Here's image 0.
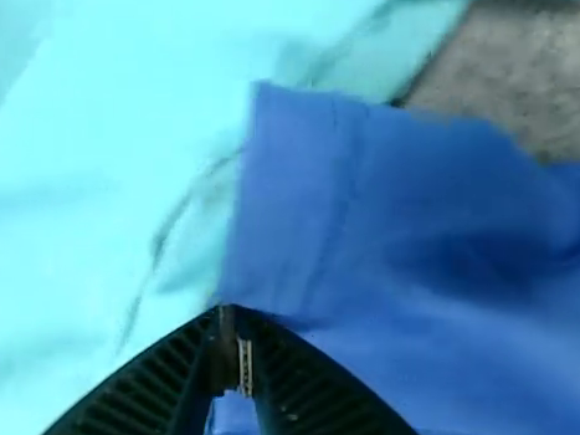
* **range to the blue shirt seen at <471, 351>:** 5.5 inches
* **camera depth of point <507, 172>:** 4.6 inches
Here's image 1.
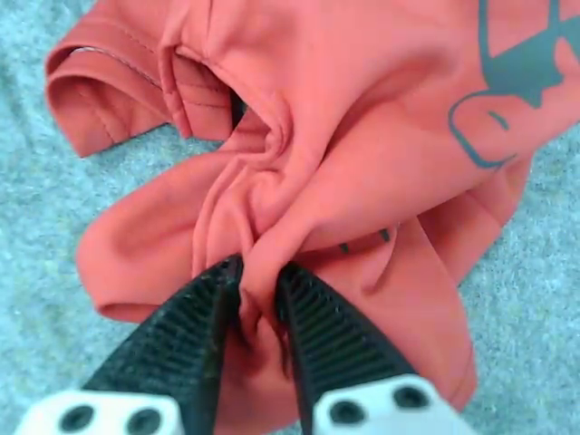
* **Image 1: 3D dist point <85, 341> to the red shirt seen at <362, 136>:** 4.3 inches
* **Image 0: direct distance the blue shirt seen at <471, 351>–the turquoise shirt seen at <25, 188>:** 4.3 inches
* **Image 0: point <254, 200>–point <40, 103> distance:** 1.8 inches
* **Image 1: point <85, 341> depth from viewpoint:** 5.3 inches
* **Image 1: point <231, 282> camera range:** 4.5 inches
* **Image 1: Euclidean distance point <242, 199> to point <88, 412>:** 2.7 inches
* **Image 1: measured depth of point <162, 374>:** 3.3 inches
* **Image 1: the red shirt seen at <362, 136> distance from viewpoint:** 4.4 inches
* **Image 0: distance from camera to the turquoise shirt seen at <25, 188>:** 4.6 inches
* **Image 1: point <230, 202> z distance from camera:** 4.9 inches
